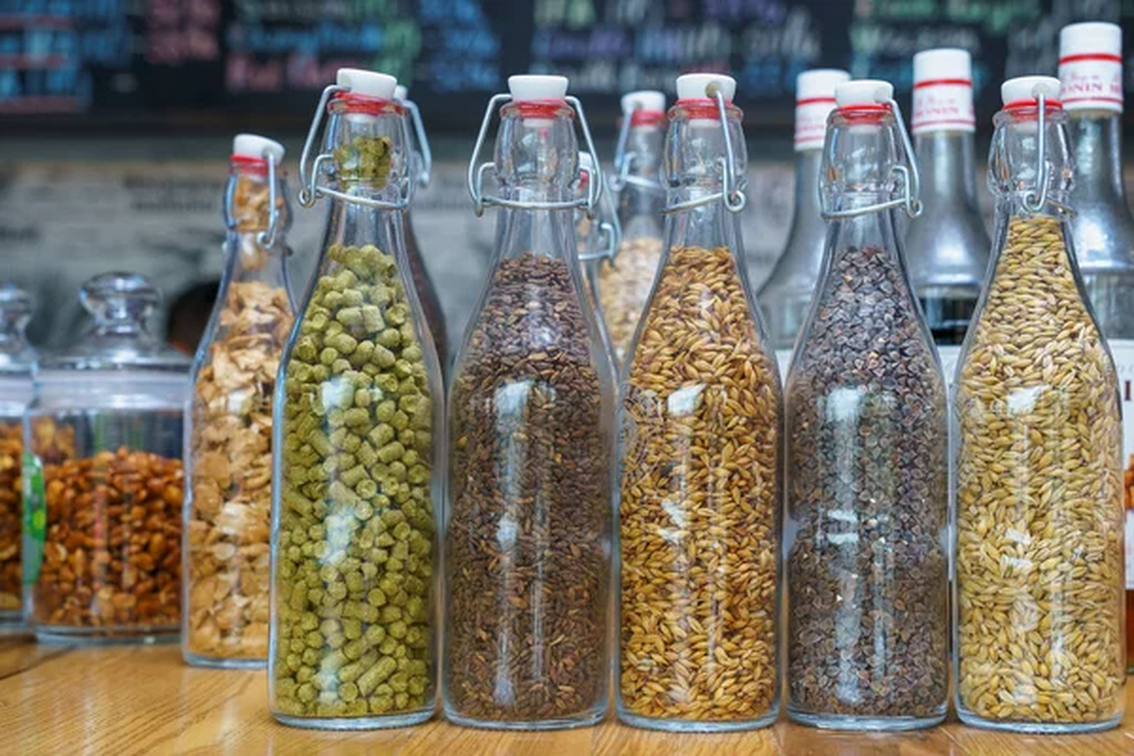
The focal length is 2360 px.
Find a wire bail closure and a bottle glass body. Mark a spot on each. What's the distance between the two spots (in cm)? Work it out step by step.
Wire bail closure: at (515, 205), depth ~ 112.7 cm
Bottle glass body: at (698, 469), depth ~ 108.7 cm
Offset across the image ~ 15.1 cm
Depth offset = 112.7 - 108.7 = 4.0 cm
Straight-line distance = sqrt(offset across the image**2 + depth offset**2) = sqrt(15.1**2 + 4.0**2) = 15.6 cm
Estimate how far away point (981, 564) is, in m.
1.099
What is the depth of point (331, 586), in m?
1.096
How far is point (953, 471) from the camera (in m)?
1.116
